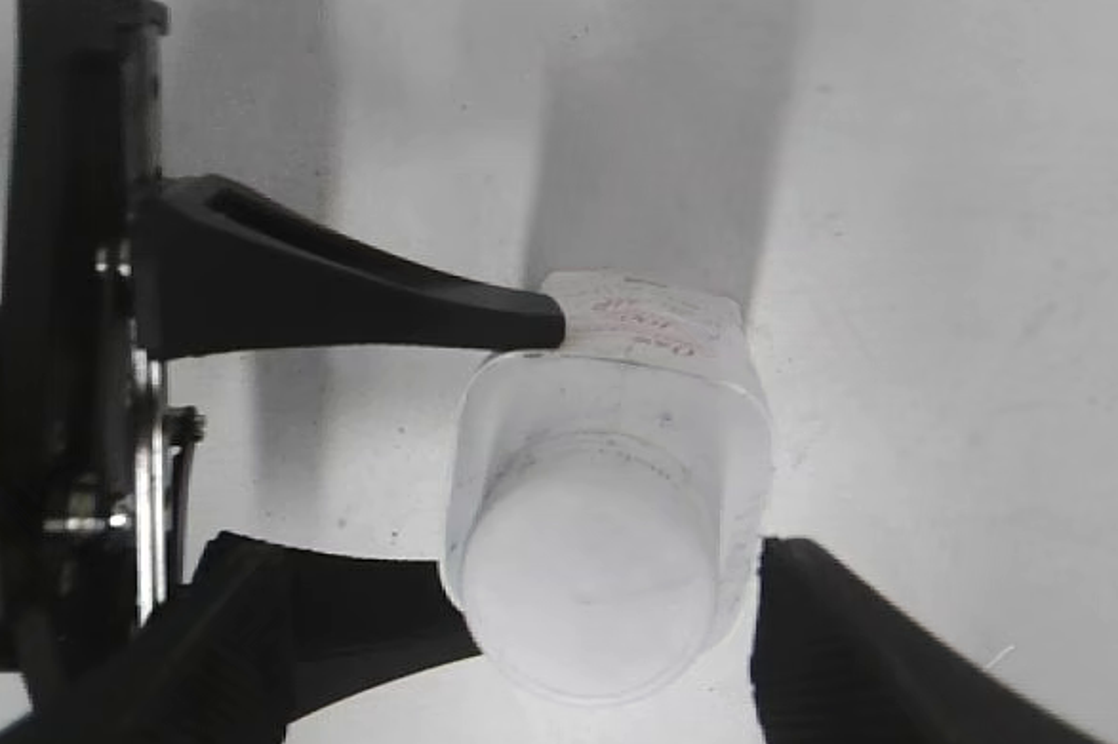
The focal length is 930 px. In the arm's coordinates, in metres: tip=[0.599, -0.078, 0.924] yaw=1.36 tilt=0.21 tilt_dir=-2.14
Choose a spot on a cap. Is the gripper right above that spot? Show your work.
Cap: pixel (585, 554)
Going straight down, the gripper lands at: (542, 559)
Offset right in the picture ≈ 0.007 m
Offset up in the picture ≈ 0.001 m
Picture right, in the arm's axes = (cos(yaw), sin(yaw)) = (cos(1.36), sin(1.36)) = (0.209, 0.978)
Picture up, in the arm's axes = (-sin(yaw), cos(yaw)) = (-0.978, 0.209)
Move = offset right × picture right + offset up × picture up = 0.007 × (0.209, 0.978) + 0.001 × (-0.978, 0.209) = (0.000, 0.007) m
New position = tip + move = (0.599, -0.078) + (0.000, 0.007) = (0.599, -0.071) m
Distance to move = √(0.000² + 0.007²) = 0.007 m
Lined up (within 0.02 m)? 0.007 < 0.02, so yes
